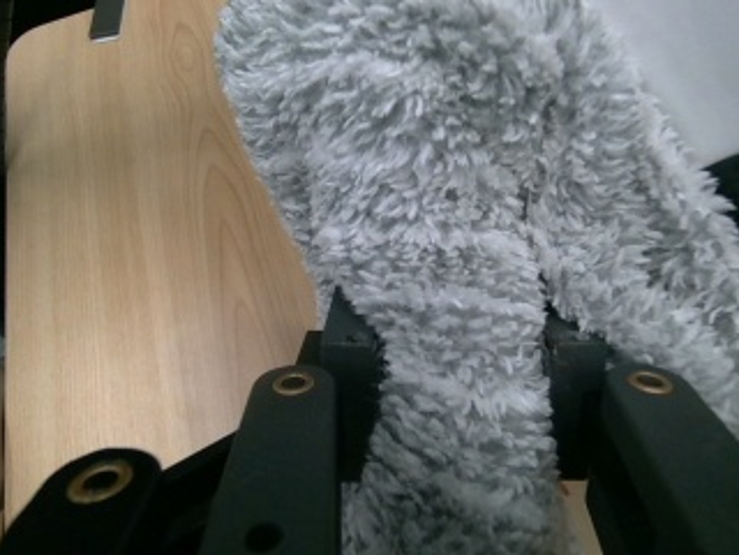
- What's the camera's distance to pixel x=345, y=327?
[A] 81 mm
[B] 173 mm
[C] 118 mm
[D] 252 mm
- A
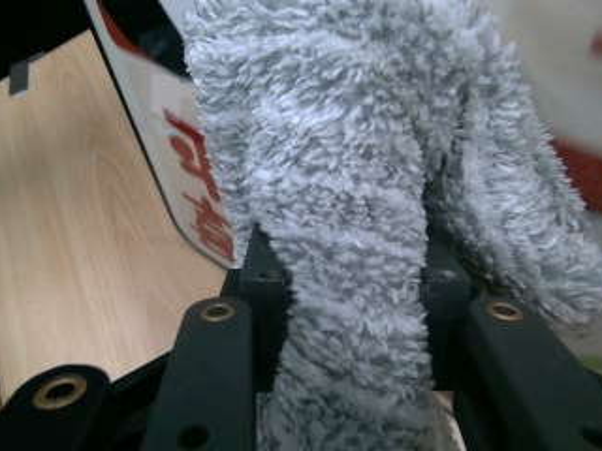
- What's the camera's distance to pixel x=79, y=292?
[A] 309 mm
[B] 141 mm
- A
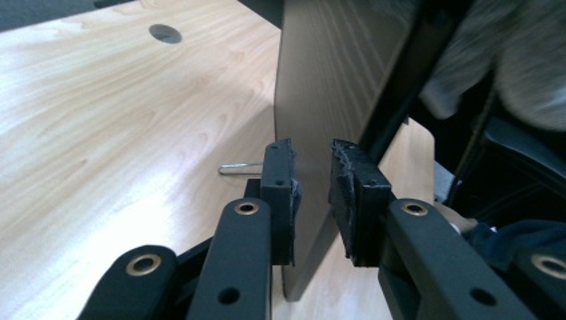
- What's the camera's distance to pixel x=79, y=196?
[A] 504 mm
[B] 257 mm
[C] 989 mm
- B
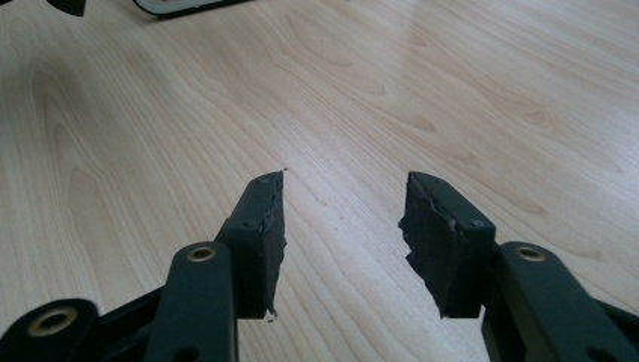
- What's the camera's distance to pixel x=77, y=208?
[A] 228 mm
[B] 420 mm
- A
